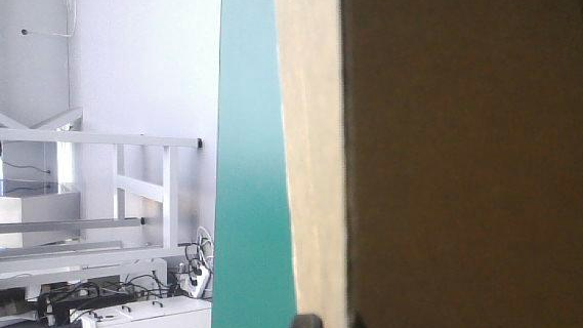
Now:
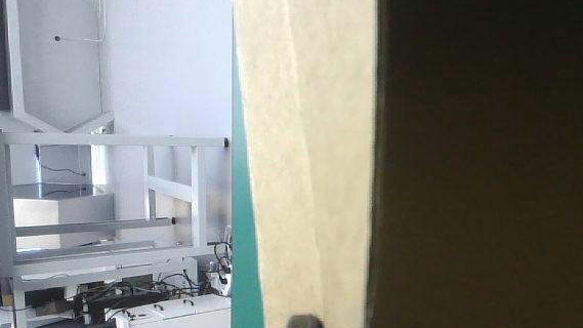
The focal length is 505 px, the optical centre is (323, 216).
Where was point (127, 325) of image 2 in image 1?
[94, 326]
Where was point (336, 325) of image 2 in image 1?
moved
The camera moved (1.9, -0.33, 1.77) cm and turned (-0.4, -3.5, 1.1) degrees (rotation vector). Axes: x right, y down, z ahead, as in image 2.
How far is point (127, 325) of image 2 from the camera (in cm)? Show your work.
In image 1: (94, 326)
Lens distortion: small
Corrected for the turn = (94, 326) rotated by (0.4, 3.5, -1.1) degrees = (133, 324)
Shift in x = 133 - 127 = 6 px, too small to triangulate
Depth ~ 211.1 cm
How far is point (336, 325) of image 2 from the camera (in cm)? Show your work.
In image 1: it moved, so can't triangulate
Depth ~ 9.8 cm
